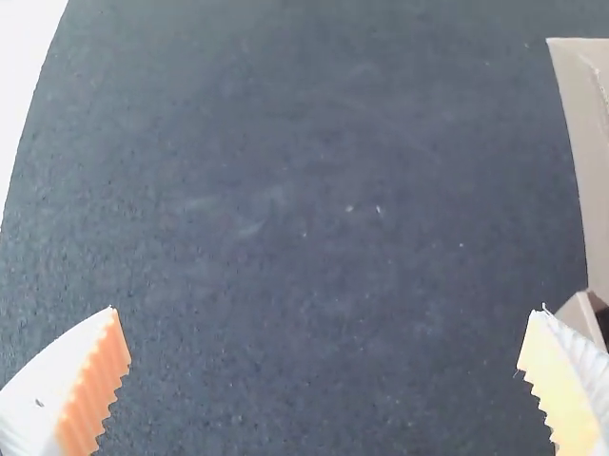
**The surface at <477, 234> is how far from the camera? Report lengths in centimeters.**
35.1

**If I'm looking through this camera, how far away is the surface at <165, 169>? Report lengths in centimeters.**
37.9

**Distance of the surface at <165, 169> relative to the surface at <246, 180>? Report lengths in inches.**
2.6

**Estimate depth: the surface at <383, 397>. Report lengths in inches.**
11.8

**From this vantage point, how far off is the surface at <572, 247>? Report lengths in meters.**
0.345

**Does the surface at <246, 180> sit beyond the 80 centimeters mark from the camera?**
No

